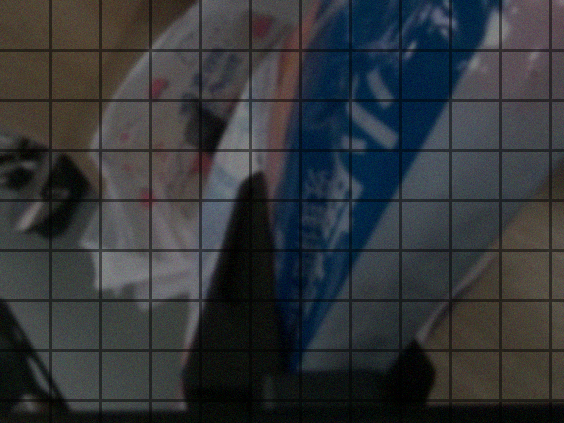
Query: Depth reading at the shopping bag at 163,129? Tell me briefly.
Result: The camera is 0.4 m from the shopping bag at 163,129.
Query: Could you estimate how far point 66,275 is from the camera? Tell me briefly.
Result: 1.7 m or so.
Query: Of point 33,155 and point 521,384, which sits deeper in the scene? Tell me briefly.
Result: Point 33,155 is more distant.
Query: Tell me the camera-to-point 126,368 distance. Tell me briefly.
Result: 1.3 m from the camera.
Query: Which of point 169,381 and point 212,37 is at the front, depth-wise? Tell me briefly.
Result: Point 212,37 sits closer.
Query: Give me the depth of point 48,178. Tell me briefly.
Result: 1.6 m.
